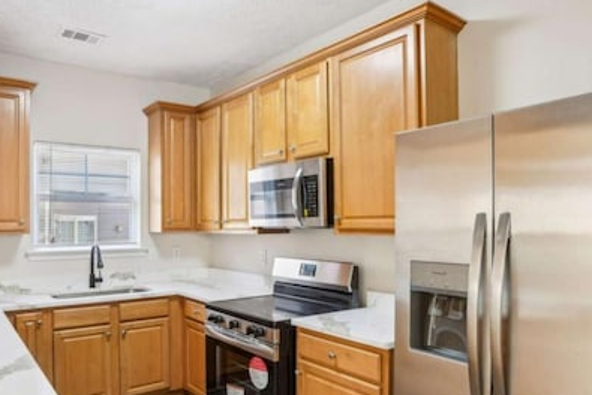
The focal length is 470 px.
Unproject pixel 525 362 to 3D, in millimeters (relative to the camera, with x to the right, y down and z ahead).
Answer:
(741, 543, 1548)

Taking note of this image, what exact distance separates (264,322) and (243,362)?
38 cm

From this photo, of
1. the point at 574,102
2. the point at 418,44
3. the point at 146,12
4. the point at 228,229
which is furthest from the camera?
the point at 228,229

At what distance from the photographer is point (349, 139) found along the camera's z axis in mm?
2695

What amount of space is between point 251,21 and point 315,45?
0.54 meters

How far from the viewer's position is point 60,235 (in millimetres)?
3769

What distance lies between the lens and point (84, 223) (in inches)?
153

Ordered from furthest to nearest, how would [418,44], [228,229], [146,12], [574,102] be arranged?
[228,229] > [146,12] > [418,44] > [574,102]

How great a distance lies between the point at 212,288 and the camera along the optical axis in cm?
384

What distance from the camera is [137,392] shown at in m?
3.37

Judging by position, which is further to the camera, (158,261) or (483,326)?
(158,261)

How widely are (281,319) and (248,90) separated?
5.87 ft

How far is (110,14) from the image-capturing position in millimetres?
2950

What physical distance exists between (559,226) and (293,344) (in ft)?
4.89

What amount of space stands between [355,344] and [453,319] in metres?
0.52

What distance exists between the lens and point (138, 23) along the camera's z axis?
10.2ft

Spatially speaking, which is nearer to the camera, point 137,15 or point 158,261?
point 137,15

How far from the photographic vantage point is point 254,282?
3895mm

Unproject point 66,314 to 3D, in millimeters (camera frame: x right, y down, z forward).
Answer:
(-1617, 828, 3097)

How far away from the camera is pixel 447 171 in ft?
6.06

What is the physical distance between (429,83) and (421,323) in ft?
3.90

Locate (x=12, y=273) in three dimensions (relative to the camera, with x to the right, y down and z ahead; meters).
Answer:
(-2.24, 0.60, 3.46)

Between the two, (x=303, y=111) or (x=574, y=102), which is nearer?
(x=574, y=102)
